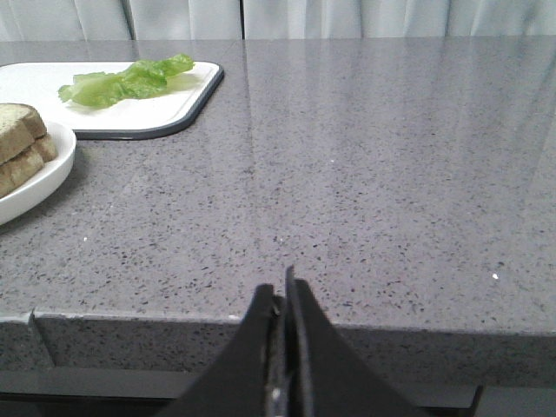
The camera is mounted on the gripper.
Using the gripper's own axes, the move from the fingertips to the lettuce is 18.1 cm to the left, 2.1 cm up and 34.0 cm forward.
The left-right offset of the plate at (49,178) with respect to the end effector is 14.8 cm to the left.
The bread at (28,147) is positioned to the gripper's left.
Along the gripper's pointing direction, the bread at (28,147) lies ahead of the fingertips by 19.9 cm.
